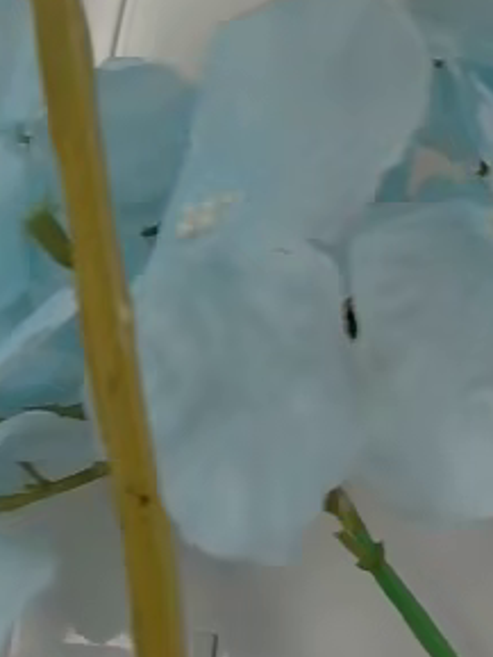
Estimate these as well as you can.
> Quick one: point (230,1) nearer the lens than point (35,608)? Return a boolean.
false
> distance from camera to point (78,630) (centimetres)? Digits only.
20.9
> What's the distance from my viewpoint to point (360,533) (centimetres)? Digits only.
20.6
> Range to point (448,628) (centimetres)? Digits only.
19.9
